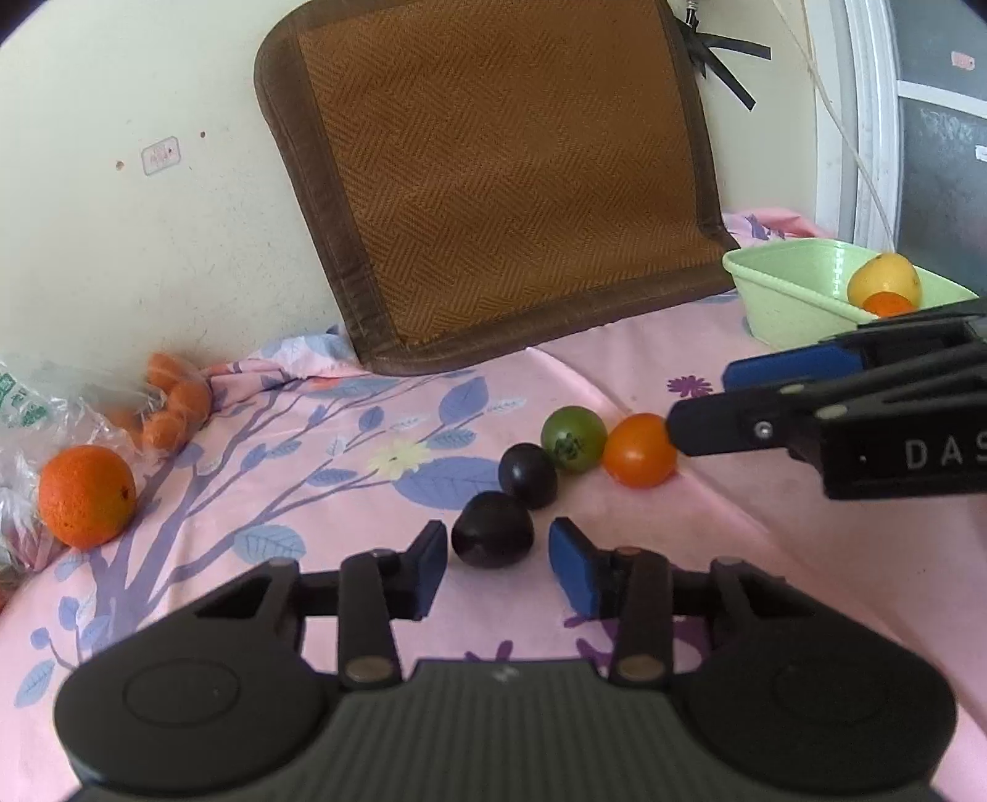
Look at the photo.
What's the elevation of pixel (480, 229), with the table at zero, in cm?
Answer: 7
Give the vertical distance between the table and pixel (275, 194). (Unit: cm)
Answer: 14
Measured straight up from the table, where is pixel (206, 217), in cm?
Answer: 14
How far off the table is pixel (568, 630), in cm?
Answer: 0
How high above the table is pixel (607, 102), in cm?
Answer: 17
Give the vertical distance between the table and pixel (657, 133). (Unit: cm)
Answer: 14
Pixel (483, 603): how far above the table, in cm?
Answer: 0
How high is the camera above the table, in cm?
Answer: 13
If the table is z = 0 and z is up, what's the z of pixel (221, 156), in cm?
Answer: 19
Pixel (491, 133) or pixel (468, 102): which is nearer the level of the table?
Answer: pixel (491, 133)
